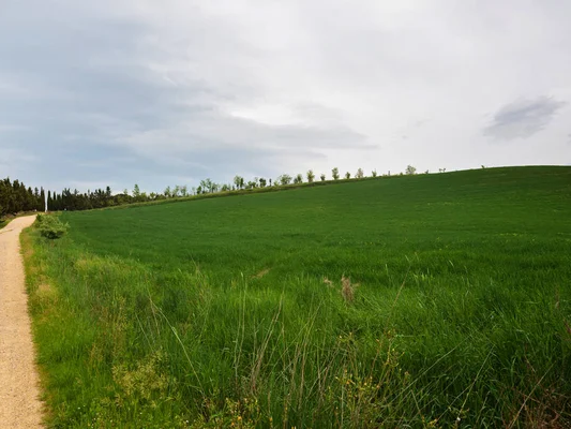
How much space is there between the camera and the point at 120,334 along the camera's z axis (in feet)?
19.6

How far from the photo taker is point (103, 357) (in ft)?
17.4

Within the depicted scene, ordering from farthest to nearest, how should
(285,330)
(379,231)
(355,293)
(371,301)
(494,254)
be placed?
1. (379,231)
2. (494,254)
3. (355,293)
4. (371,301)
5. (285,330)

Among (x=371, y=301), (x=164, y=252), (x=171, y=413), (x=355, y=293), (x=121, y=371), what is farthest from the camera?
(x=164, y=252)

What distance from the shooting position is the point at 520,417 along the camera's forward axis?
3.21 meters

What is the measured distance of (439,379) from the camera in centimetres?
377

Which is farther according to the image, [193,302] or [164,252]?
[164,252]

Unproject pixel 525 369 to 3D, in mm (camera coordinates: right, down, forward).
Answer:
(2681, 1731, 3502)

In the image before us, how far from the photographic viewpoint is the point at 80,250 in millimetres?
21897

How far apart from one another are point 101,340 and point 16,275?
10935mm

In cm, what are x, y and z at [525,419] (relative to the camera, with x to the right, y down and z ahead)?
(230, 197, 300)

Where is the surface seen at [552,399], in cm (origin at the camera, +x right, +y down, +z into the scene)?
(257, 178, 302)

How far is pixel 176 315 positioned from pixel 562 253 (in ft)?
46.5

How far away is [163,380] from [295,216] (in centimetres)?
4218

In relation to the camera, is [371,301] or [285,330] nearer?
[285,330]

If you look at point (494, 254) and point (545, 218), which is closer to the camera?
point (494, 254)

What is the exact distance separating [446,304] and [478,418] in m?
2.84

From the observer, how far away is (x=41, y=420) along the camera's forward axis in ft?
13.7

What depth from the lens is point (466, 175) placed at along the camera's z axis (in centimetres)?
7451

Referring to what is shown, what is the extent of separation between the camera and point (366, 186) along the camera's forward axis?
77537 mm

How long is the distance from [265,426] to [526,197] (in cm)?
5435

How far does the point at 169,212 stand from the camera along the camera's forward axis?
60.2 meters

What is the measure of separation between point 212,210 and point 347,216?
26.5 m
